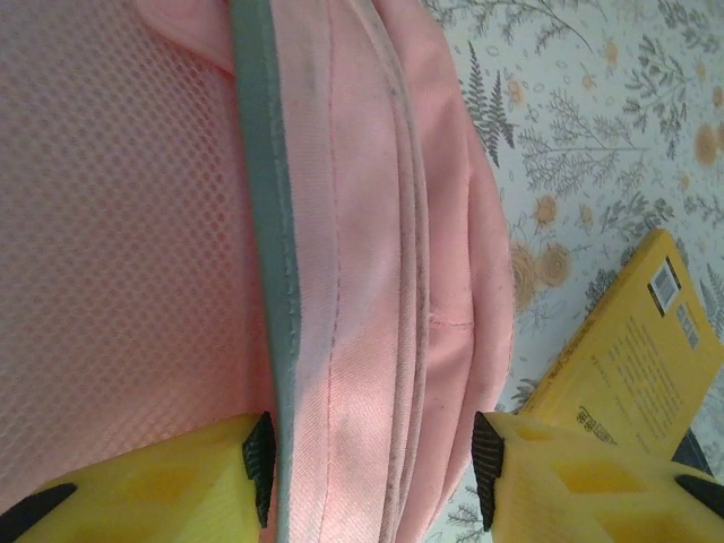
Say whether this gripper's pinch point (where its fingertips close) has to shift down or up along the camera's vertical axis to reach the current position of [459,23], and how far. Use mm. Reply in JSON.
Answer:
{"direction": "up", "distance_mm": 185}

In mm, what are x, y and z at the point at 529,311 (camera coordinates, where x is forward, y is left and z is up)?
(295, -110, -26)

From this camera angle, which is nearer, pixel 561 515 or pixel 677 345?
pixel 561 515

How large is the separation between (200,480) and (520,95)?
11.68 inches

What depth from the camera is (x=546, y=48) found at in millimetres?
302

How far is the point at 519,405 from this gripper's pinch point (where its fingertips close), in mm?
228

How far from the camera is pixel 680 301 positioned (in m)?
0.362

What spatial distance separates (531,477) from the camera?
0.065 meters

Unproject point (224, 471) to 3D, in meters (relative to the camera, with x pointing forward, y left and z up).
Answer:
(0.069, 0.022, -0.031)

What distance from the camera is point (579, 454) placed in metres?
0.071

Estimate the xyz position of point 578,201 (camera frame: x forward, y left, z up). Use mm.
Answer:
(320, -155, 51)

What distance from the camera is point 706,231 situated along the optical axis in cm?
41.4

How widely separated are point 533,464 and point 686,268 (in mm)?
422

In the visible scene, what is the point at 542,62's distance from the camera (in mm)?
300

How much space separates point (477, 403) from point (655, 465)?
110mm

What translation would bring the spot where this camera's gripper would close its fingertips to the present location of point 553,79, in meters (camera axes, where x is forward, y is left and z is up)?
(0.212, -0.130, 0.169)

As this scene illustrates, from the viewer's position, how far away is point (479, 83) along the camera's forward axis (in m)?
0.272

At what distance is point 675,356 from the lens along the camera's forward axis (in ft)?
1.171

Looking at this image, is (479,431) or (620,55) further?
(620,55)

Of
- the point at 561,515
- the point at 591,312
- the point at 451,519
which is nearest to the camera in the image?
the point at 561,515

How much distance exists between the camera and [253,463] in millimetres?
80

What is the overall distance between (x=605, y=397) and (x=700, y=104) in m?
0.297

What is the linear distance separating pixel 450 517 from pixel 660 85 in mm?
382

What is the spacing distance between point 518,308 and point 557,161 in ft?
0.356

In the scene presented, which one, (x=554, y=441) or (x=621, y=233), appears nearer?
(x=554, y=441)

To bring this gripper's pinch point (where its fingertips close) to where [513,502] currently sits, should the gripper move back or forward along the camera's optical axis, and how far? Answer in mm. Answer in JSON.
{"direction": "back", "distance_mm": 23}

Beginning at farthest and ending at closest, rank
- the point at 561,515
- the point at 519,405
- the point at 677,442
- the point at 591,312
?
the point at 677,442 → the point at 591,312 → the point at 519,405 → the point at 561,515
